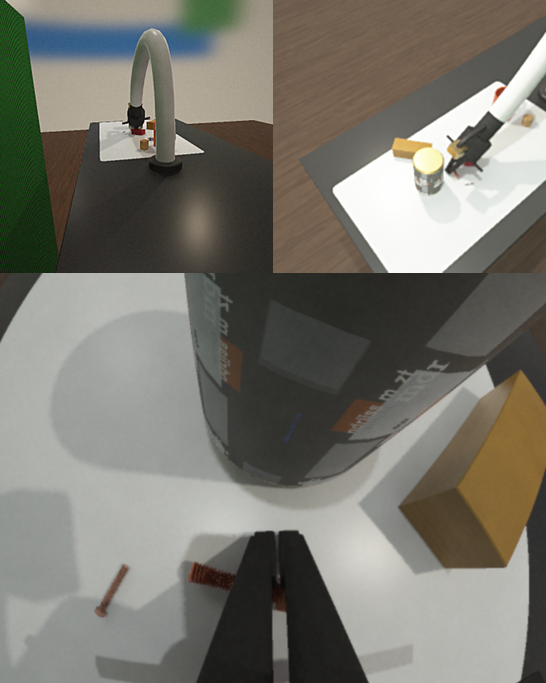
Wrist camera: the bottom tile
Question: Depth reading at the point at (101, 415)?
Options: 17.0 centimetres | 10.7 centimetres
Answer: 10.7 centimetres

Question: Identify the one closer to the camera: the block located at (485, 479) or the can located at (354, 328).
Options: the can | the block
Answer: the can

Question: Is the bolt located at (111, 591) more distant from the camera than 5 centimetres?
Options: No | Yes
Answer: Yes

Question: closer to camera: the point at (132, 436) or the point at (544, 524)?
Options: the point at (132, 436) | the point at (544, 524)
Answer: the point at (132, 436)

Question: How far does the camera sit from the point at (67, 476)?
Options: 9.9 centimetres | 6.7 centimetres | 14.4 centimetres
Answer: 9.9 centimetres

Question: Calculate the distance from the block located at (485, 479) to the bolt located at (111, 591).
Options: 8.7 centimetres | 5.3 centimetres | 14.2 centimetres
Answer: 14.2 centimetres

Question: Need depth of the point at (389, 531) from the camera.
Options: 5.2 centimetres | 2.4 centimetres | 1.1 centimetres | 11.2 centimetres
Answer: 11.2 centimetres

